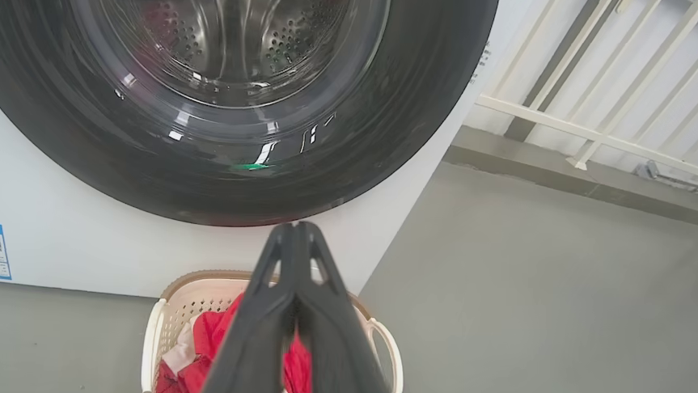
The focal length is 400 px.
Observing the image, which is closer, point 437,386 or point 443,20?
point 443,20

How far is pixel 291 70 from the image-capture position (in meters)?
0.430

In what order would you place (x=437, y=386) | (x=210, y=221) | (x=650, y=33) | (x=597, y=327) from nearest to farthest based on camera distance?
(x=210, y=221), (x=437, y=386), (x=597, y=327), (x=650, y=33)

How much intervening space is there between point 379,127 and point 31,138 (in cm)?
35.4

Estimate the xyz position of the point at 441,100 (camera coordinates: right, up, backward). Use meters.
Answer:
(0.093, 0.097, -0.410)

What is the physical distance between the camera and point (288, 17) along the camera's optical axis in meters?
0.399

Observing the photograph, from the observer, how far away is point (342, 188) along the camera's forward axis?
451mm

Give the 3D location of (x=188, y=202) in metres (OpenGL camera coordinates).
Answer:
(-0.179, -0.008, -0.421)

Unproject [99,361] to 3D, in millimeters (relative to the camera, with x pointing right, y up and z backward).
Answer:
(-322, -217, -481)

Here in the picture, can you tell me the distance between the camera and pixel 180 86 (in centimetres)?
41.1

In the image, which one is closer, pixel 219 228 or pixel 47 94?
pixel 47 94

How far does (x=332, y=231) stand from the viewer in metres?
0.549

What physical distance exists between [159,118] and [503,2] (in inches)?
14.97

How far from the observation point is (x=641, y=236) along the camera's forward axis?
1471mm

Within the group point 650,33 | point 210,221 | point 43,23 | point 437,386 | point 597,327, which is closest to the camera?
point 43,23

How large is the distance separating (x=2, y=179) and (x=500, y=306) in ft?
3.030

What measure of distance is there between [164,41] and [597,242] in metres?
1.386

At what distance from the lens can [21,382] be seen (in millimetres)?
426

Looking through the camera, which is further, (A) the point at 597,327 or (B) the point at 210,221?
(A) the point at 597,327

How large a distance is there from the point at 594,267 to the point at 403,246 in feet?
2.022

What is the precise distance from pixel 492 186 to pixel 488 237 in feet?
1.175

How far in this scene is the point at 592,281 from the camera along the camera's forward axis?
1144 mm

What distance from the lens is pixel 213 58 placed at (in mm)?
412
